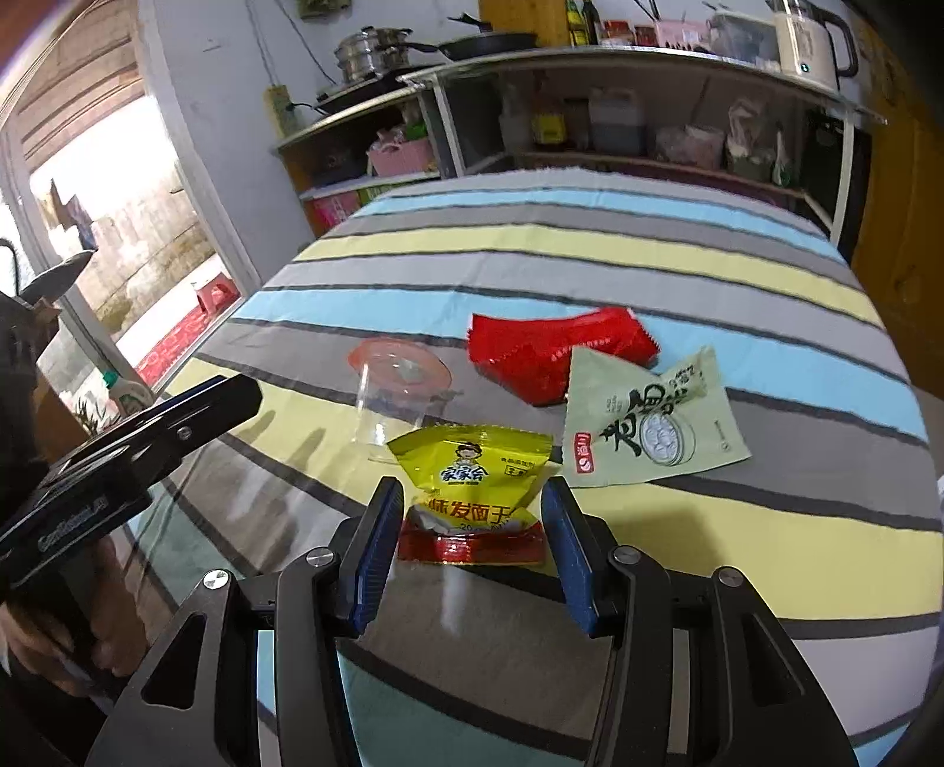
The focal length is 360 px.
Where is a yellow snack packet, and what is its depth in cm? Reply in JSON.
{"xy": [473, 475], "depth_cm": 11.2}
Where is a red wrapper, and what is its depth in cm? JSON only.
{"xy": [525, 355], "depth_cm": 14.8}
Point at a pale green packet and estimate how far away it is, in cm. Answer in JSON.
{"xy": [634, 424], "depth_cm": 14.0}
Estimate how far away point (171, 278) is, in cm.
257.1
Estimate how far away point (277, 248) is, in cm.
116.9
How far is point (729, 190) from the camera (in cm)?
71.7
